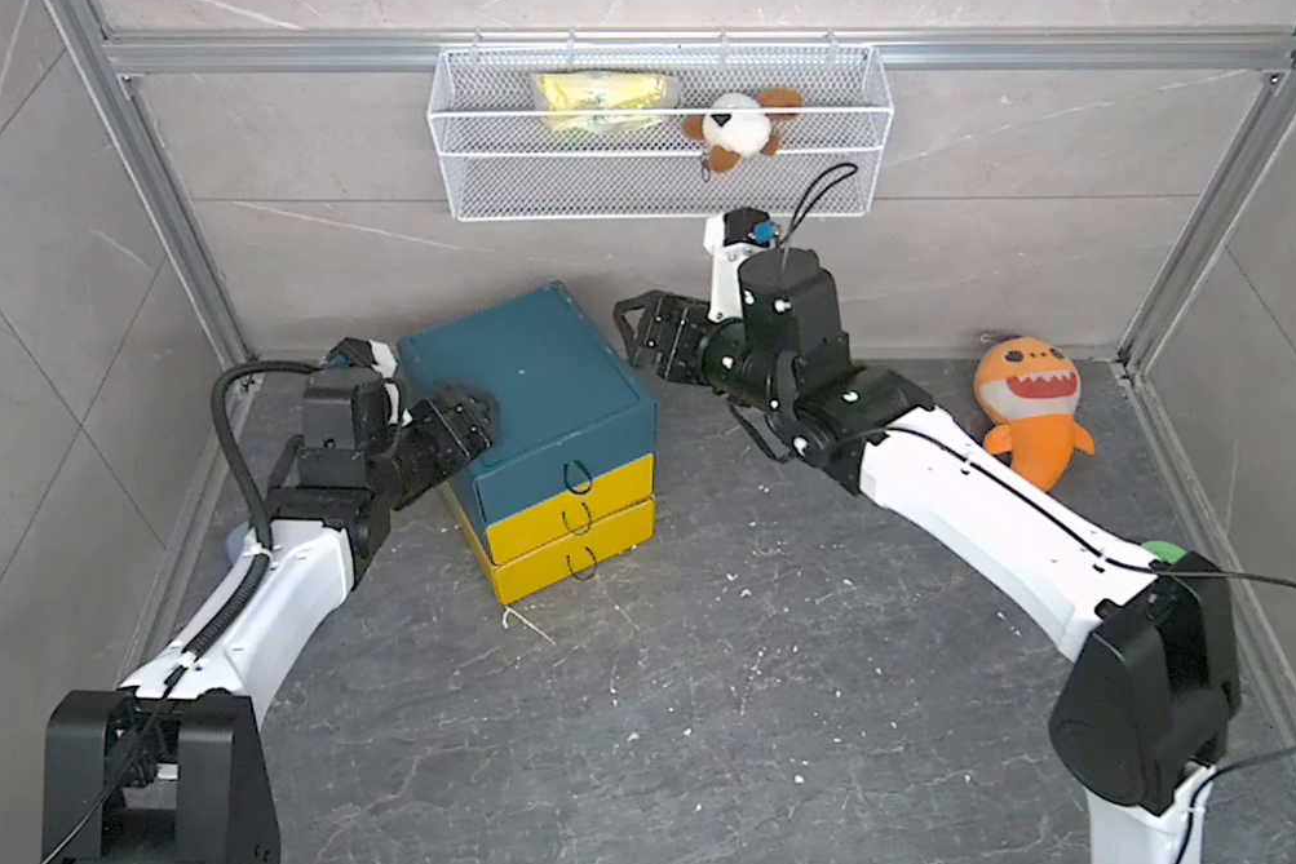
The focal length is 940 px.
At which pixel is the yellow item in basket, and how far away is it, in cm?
(570, 102), 85.5 cm
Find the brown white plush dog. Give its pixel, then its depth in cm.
(734, 128), 87.2 cm
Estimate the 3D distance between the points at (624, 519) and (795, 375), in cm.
37.2
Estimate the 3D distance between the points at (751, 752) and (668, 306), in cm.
43.9
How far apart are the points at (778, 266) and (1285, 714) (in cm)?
76.5
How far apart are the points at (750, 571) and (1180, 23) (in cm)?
70.4
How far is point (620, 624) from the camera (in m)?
0.986
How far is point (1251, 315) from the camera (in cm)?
106.4
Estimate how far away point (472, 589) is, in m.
1.016
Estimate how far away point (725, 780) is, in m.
0.881
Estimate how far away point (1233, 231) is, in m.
1.091
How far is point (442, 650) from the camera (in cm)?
97.2
